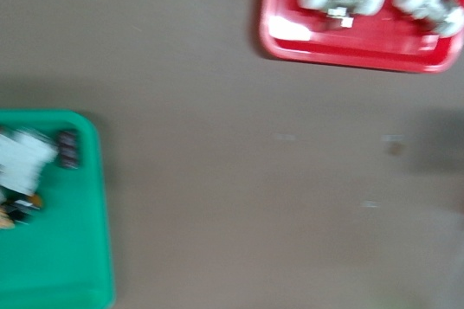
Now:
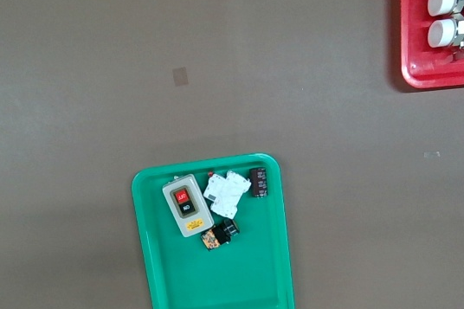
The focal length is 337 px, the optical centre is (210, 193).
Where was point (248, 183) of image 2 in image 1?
[54, 150]
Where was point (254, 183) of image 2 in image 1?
[63, 151]
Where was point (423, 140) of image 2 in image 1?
[276, 119]
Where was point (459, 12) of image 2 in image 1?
out of view
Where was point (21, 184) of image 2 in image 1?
out of view
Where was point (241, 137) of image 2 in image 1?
[46, 82]
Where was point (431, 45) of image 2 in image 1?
[299, 4]
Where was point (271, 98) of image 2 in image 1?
[92, 33]
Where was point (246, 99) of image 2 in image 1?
[53, 27]
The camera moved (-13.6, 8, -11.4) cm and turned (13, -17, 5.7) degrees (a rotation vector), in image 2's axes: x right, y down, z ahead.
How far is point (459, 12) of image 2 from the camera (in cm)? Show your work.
Match in image 1: out of view, so can't triangulate
Depth by eye ≈ 56.1 cm
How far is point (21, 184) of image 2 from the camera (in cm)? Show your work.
Match in image 1: out of view, so can't triangulate
Depth by eye ≈ 62.2 cm
